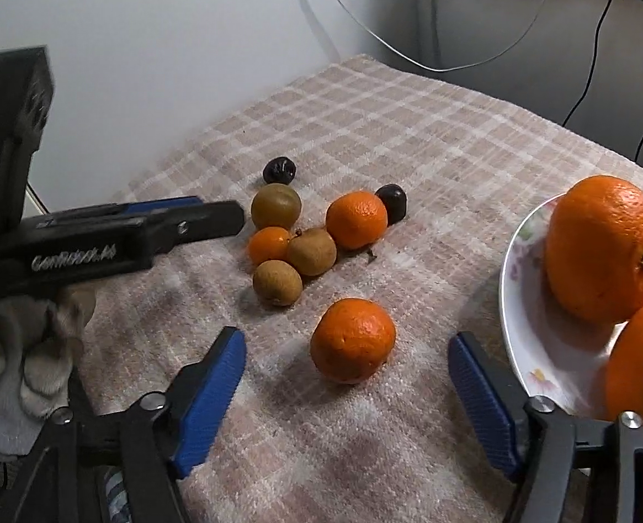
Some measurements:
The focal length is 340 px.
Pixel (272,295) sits 18.2 centimeters from the camera.
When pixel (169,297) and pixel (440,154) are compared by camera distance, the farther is pixel (440,154).
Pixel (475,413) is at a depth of 8.3 centimeters.
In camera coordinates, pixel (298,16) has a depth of 35.4 centimeters.
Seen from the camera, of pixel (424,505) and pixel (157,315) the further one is pixel (157,315).
